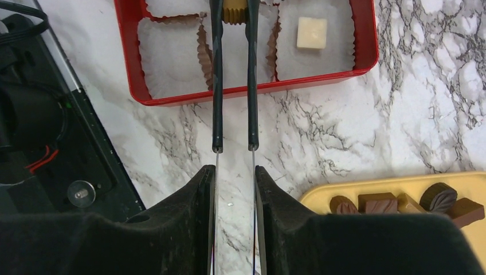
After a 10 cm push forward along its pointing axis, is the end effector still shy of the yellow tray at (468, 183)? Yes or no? no
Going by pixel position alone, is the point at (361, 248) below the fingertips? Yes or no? Yes.
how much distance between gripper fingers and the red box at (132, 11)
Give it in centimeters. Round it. Close to 18 cm.
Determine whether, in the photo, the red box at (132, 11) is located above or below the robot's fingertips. In the photo, the red box at (132, 11) is above the robot's fingertips.
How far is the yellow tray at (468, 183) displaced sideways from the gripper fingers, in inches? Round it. It's 10 in to the right.
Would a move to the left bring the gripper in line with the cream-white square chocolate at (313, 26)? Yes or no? no
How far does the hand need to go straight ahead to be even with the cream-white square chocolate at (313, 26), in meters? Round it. Around 0.15 m forward.
